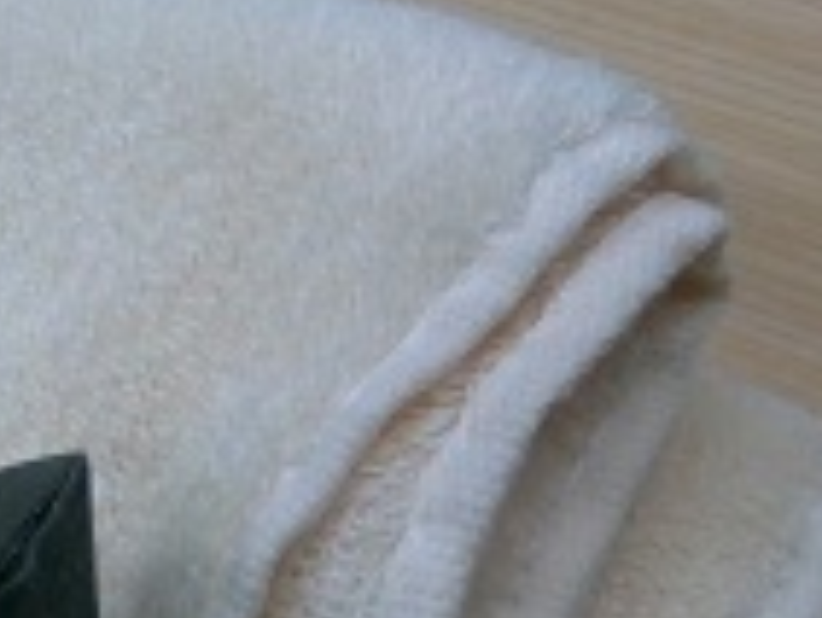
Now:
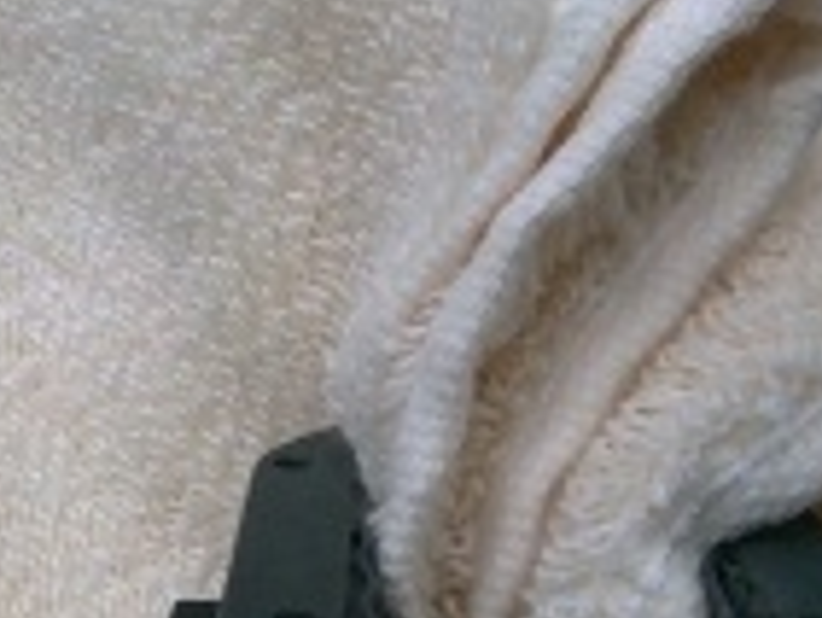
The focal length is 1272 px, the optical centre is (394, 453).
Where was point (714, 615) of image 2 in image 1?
moved
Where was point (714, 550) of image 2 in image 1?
moved
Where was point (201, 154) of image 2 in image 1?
moved
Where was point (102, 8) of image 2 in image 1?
moved
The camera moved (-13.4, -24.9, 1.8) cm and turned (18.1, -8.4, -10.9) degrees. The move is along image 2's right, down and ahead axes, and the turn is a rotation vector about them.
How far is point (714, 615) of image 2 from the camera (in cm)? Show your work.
Same point in image 1: it moved, so can't triangulate
Estimated depth ≈ 7.9 cm
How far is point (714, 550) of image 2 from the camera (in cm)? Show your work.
Same point in image 1: it moved, so can't triangulate
Estimated depth ≈ 8.1 cm
